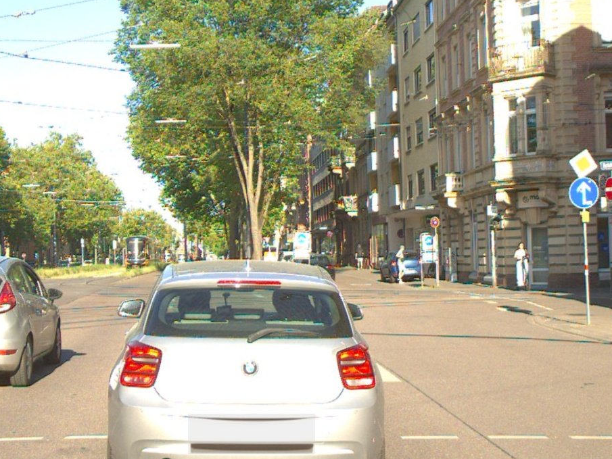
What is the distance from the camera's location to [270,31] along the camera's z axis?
57.8 metres

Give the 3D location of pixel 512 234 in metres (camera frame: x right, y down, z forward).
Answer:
(8.13, 0.17, 43.25)

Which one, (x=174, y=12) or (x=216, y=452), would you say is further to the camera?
(x=174, y=12)

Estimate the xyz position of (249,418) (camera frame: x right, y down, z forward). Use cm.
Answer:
(-34, 107, 647)

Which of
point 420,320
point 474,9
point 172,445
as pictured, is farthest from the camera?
point 474,9

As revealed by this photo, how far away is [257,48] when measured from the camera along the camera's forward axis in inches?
2183

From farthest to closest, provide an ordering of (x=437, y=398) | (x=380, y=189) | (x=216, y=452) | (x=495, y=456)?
(x=380, y=189)
(x=437, y=398)
(x=495, y=456)
(x=216, y=452)

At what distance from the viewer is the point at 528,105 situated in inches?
1661

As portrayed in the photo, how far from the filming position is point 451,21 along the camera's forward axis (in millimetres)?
52659

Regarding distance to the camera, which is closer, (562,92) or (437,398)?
(437,398)

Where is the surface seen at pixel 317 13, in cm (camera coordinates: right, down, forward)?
(63, -1132, 6036)

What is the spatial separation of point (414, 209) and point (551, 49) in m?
18.4

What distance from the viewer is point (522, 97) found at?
42.0m

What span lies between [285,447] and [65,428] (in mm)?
3608

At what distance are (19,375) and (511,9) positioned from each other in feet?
114

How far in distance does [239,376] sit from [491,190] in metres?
39.5

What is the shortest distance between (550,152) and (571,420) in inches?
1293

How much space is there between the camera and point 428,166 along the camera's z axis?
195ft

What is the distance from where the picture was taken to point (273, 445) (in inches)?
244

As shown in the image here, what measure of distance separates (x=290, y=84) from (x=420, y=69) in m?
8.83

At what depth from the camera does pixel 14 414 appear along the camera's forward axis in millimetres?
10051

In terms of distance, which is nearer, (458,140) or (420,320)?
(420,320)

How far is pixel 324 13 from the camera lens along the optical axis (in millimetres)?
57954
